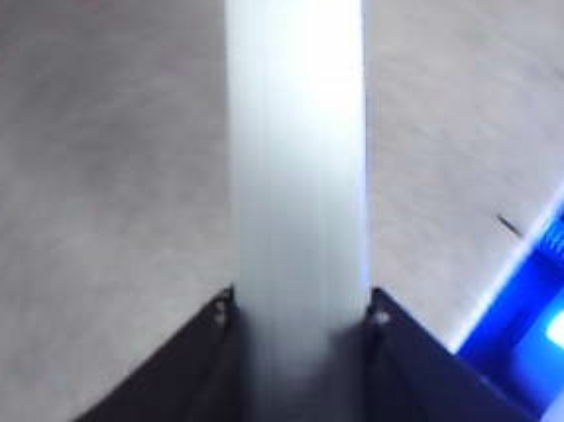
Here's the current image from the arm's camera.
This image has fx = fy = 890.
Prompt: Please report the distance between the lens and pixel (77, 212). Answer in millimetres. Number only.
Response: 262

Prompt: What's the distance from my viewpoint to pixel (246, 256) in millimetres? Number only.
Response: 118

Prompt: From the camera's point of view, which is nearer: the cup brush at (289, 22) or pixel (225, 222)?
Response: cup brush at (289, 22)

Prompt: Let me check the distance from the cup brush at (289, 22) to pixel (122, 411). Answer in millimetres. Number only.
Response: 51

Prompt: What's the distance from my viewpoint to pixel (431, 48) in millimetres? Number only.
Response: 261

